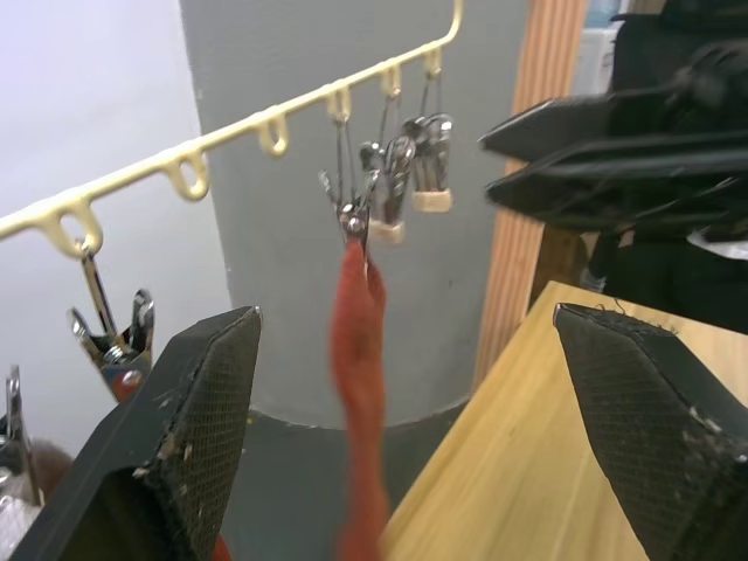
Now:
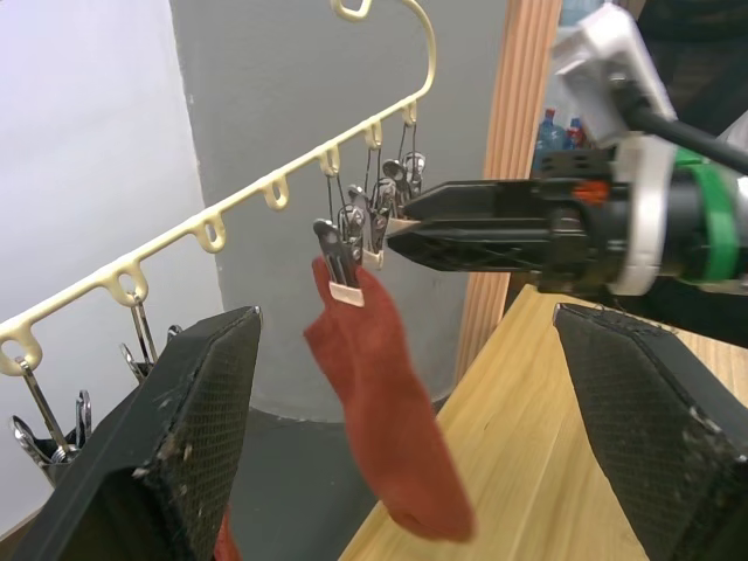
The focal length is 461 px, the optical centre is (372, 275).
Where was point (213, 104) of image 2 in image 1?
[221, 97]
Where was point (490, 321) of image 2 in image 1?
[513, 319]
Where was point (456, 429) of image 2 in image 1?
[478, 435]
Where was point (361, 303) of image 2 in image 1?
moved
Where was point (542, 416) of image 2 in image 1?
[574, 421]
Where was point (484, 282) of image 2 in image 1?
[506, 278]
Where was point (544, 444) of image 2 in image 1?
[577, 452]
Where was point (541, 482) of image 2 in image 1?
[576, 494]
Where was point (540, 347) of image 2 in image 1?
hidden
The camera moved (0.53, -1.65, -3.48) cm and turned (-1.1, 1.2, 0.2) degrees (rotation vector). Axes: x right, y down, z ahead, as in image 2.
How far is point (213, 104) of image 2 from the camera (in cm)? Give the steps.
In image 1: (221, 97)
Lens distortion: small
Corrected for the turn = (221, 97) rotated by (1.1, -1.2, -0.2) degrees = (208, 86)
Parallax in y = 86 - 104 = -18 px
Pixels from centre = 86 - 275 = -189 px
Depth = (focal length * move down - pixels from centre * move ahead) / parallax = (461 * (-1.65) - (-189) * (-3.48)) / (-18) = (-760.65 - 657.72) / (-18) = -1418.37 / (-18) = 78.8 cm
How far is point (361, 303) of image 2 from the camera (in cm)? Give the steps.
In image 1: it moved, so can't triangulate
Depth by eye ~ 19.1 cm
